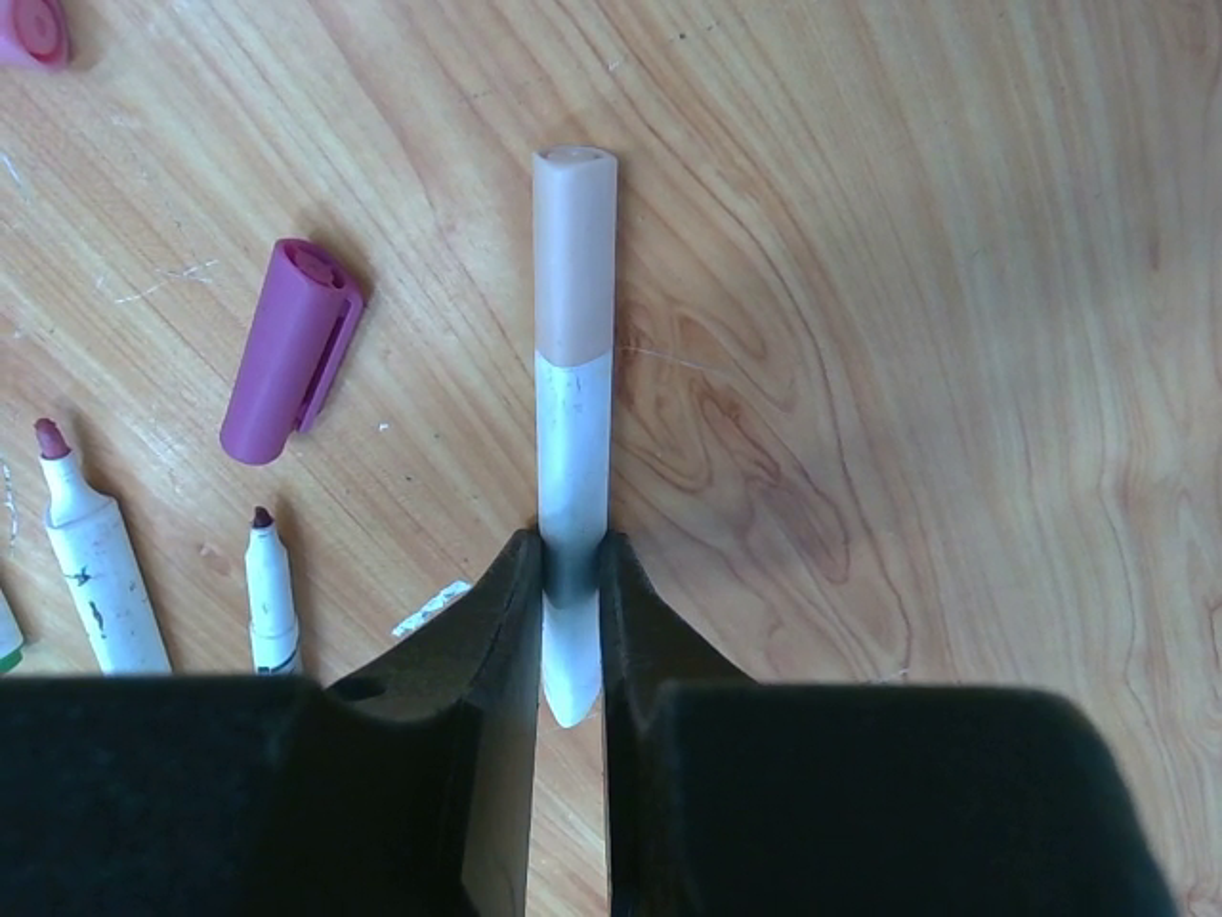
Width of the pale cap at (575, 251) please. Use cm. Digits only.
1.2
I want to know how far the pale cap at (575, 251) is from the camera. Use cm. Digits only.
10.6
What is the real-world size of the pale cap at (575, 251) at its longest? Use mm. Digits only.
31
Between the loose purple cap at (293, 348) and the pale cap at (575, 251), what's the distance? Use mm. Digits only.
49
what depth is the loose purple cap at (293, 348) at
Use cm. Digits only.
11.8
